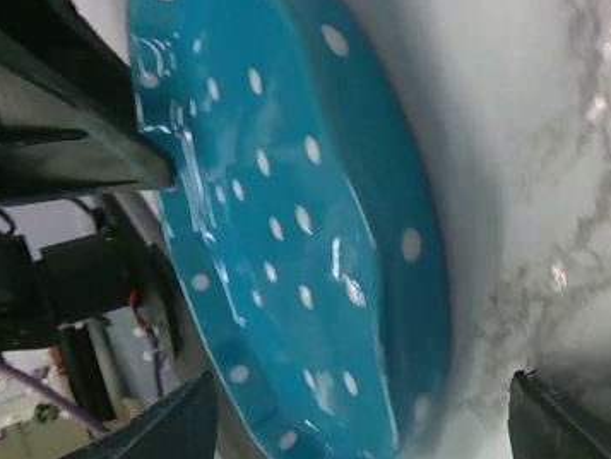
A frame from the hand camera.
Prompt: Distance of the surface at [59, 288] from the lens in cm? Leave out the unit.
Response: 50.2

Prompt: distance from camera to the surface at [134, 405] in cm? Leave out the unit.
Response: 82.7

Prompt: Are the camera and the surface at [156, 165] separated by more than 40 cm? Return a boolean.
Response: false

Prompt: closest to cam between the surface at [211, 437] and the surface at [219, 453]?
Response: surface at [211, 437]

